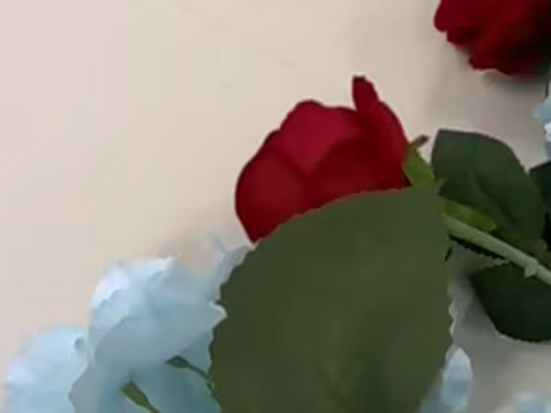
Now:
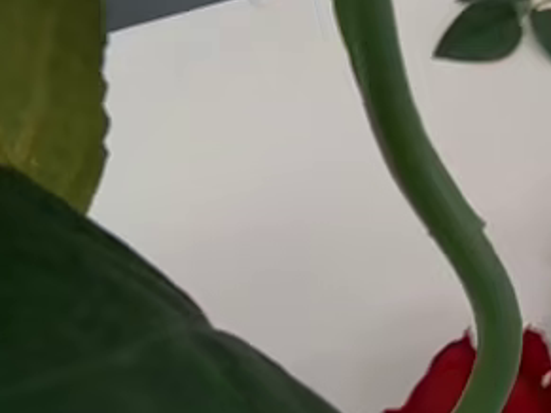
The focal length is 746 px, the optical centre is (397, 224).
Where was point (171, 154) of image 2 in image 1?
[16, 95]
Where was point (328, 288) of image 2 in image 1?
[203, 146]
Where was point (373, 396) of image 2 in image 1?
hidden
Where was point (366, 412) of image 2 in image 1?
hidden
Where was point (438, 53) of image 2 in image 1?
out of view
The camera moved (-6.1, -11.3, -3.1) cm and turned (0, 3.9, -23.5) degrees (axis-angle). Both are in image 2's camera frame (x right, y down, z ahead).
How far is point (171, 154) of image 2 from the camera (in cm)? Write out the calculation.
In image 1: (16, 95)
Lens distortion: small
With the camera's turn undone = (16, 95) rotated by (0, -3.9, 23.5) degrees = (38, -66)
Parallax in y = -66 − 154 = -220 px
Pixels from centre = -66 − 224 = -290 px
Depth = (focal length × move down − pixels from centre × move ahead) ÷ parallax = (746 × (-11.3) − (-290) × (-3.1)) ÷ (-220) = (-8429.8 − 899) ÷ (-220) = -9328.8 ÷ (-220) = 42.4 cm
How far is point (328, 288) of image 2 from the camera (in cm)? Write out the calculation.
In image 1: (203, 146)
Lens distortion: small
With the camera's turn undone = (203, 146) rotated by (0, -3.9, 23.5) degrees = (198, 62)
Parallax in y = 62 − 288 = -226 px
Pixels from centre = 62 − 224 = -162 px
Depth = (focal length × move down − pixels from centre × move ahead) ÷ parallax = (746 × (-11.3) − (-162) × (-3.1)) ÷ (-226) = (-8429.8 − 502.2) ÷ (-226) = -8932 ÷ (-226) = 39.5 cm
